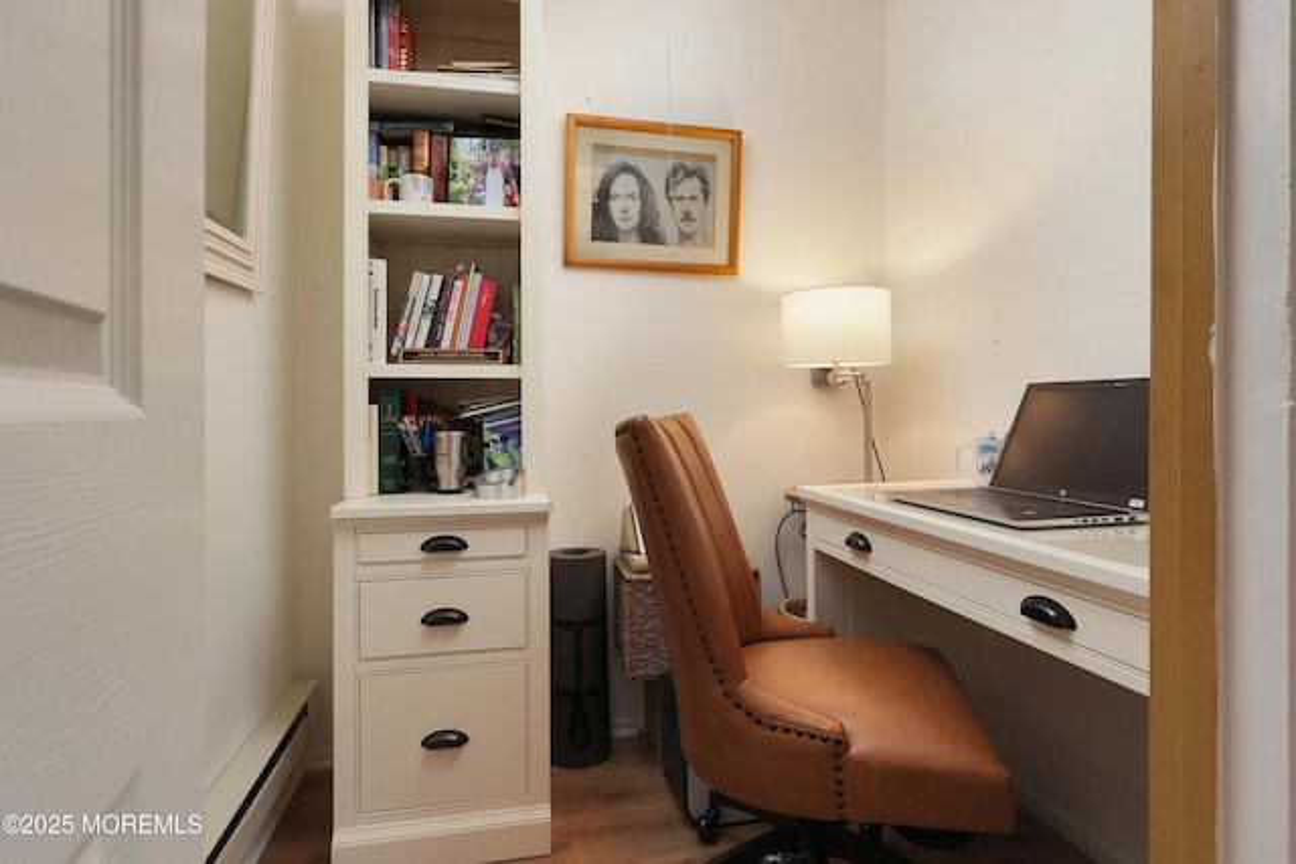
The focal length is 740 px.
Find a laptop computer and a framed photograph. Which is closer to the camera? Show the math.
Laptop computer: pixel (1064, 460), depth ≈ 125.2 cm
Framed photograph: pixel (651, 195), depth ≈ 176.7 cm
Depths: 125.2 < 176.7
Closer to the camera: laptop computer
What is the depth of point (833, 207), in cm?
188.3
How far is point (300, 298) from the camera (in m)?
1.606
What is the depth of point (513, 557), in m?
1.341
